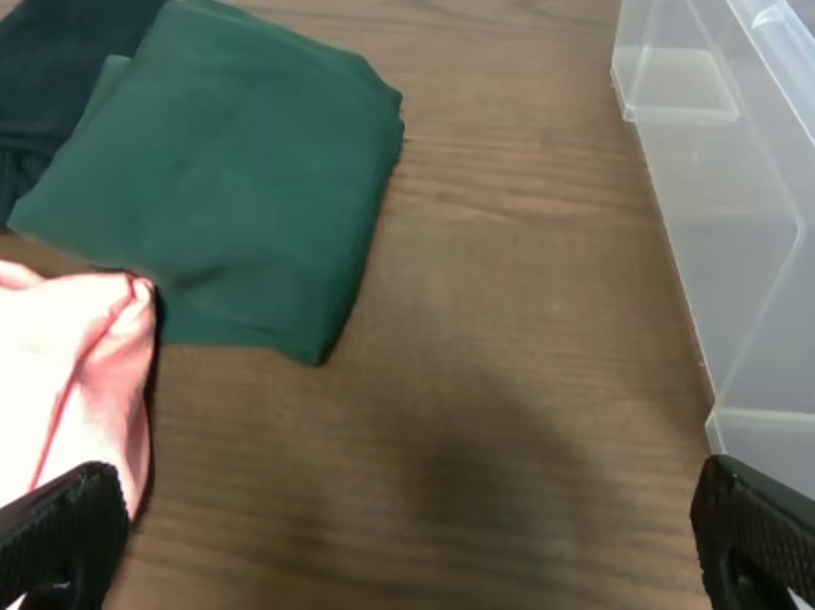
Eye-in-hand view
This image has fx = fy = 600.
For the dark green cloth at (211,187), the width is 4.9 in.
